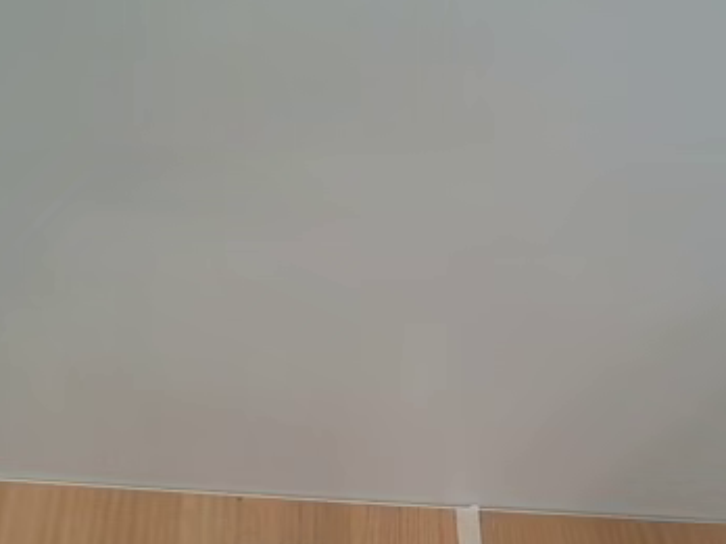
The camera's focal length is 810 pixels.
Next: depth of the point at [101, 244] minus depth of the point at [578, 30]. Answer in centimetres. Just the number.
4.9
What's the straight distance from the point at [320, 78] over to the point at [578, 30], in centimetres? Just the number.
7.6
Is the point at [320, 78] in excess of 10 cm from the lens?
yes
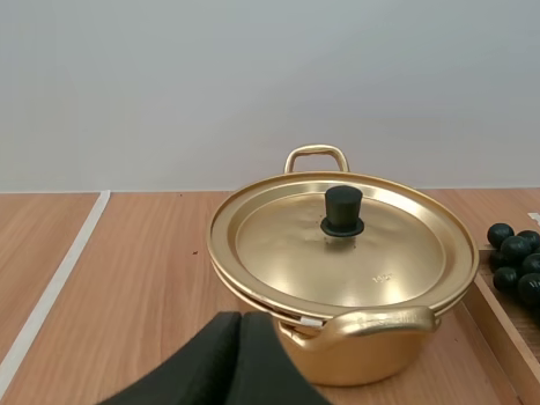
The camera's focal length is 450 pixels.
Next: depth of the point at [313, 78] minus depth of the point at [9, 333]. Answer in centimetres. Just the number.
13.3
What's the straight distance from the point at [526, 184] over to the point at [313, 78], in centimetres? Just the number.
28.4
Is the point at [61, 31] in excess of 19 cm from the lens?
yes
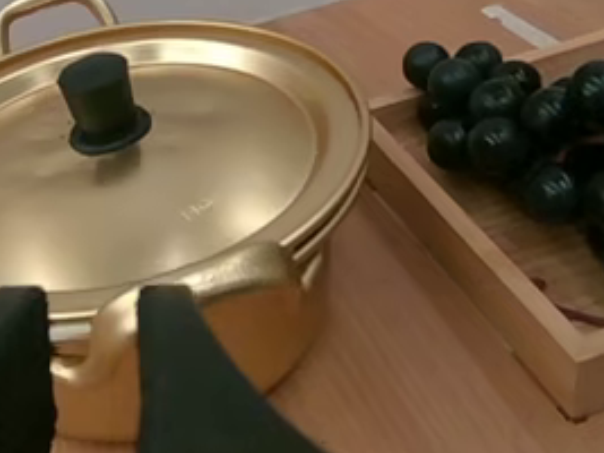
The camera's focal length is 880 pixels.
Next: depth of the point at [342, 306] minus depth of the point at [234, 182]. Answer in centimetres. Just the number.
6.2
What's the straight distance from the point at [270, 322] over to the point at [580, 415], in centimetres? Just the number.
9.7
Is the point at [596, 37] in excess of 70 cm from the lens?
no
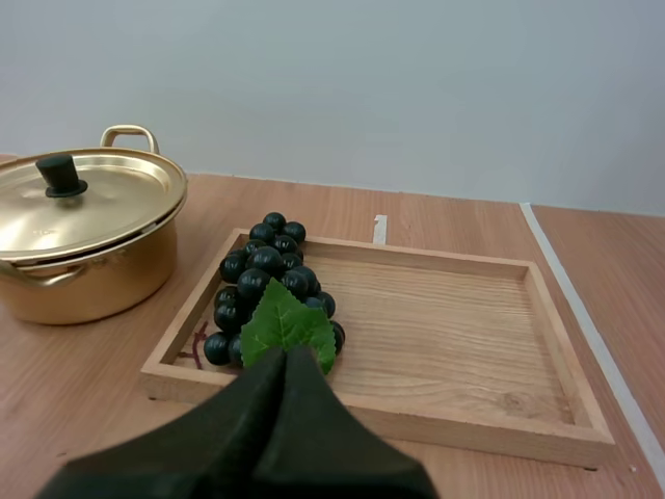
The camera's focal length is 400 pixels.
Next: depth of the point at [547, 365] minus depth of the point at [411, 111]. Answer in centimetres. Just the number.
-16.2
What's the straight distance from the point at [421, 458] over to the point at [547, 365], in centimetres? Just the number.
11.1
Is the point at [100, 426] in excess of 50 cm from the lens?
no
